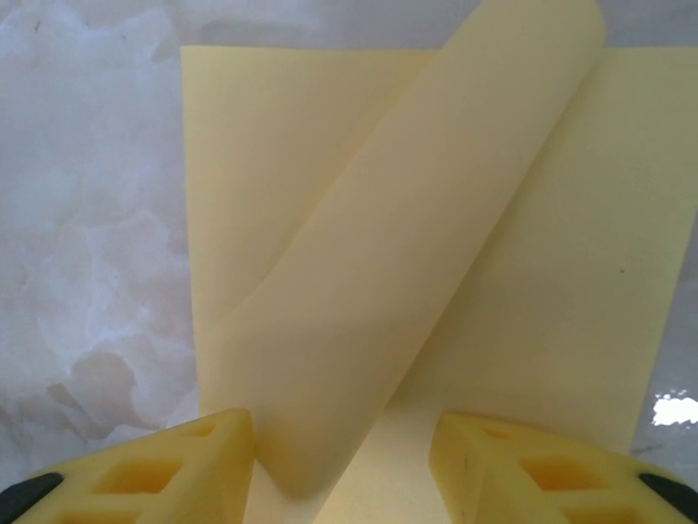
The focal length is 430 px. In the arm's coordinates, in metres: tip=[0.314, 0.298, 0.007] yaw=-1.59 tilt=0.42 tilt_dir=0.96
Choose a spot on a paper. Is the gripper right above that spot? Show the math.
Paper: at (316, 341)
Where the gripper would land: (352, 428)
Gap right in the image: about -0.006 m
Gap up in the image: about 0.022 m
Image right, in the arm's axes = (cos(yaw), sin(yaw)) = (cos(-1.59), sin(-1.59)) = (-0.019, -1.000)
Image up, in the arm's axes = (-sin(yaw), cos(yaw)) = (1.000, -0.019)
Move = gap right * image right + gap up * image up = -0.006 * (-0.019, -1.000) + 0.022 * (1.000, -0.019) = (0.022, 0.006) m
New position = tip + move = (0.314, 0.298) + (0.022, 0.006) = (0.336, 0.304) m
Length of the move = sqrt(0.022^2 + 0.006^2) = 0.023 m
Lined up (within 0.02 m)? 0.023 >= 0.02, so no
